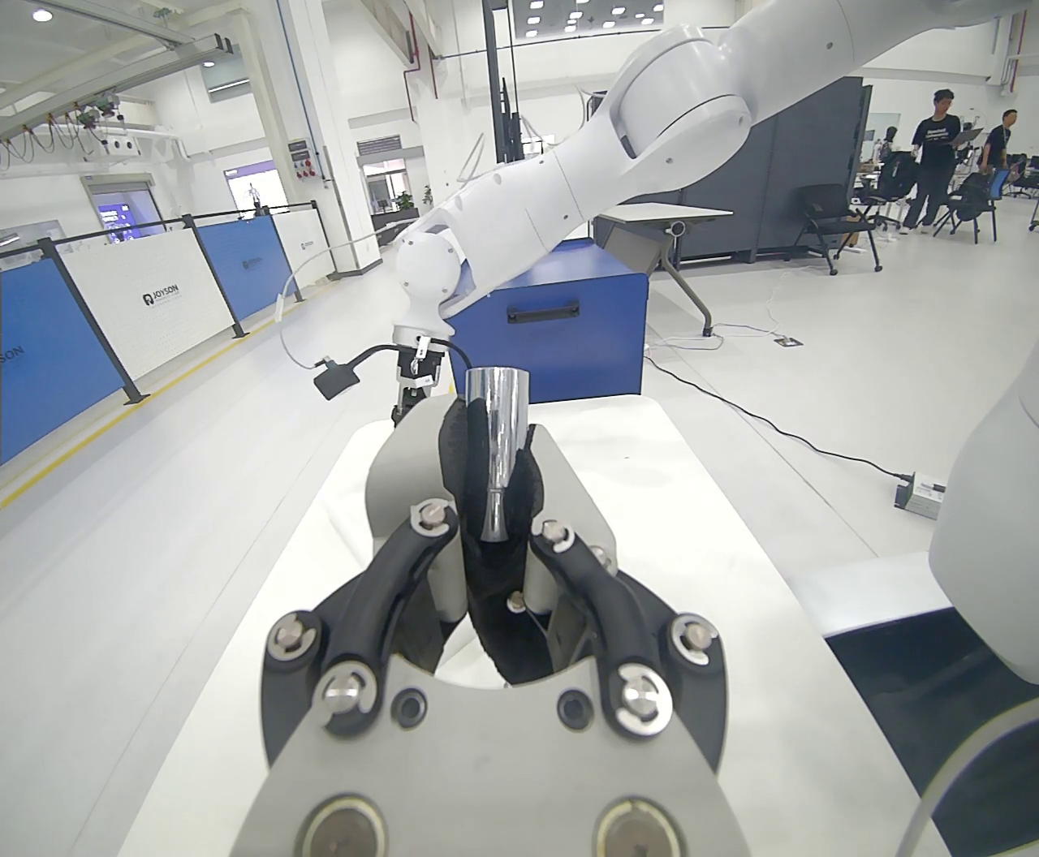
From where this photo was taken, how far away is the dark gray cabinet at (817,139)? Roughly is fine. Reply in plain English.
3.17 metres, roughly.

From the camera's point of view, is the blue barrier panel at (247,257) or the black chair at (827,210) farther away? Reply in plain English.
The blue barrier panel sits farther back.

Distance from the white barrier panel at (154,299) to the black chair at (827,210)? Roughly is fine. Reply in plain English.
Just about 5.96 metres.

